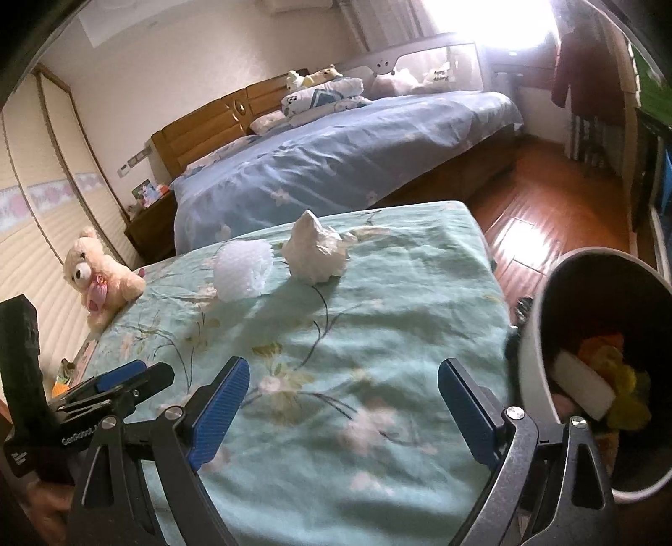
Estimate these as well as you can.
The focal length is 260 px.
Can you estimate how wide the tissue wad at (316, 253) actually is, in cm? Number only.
6.4
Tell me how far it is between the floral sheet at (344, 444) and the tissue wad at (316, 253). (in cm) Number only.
16.6
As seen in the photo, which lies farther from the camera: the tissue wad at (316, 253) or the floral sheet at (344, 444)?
tissue wad
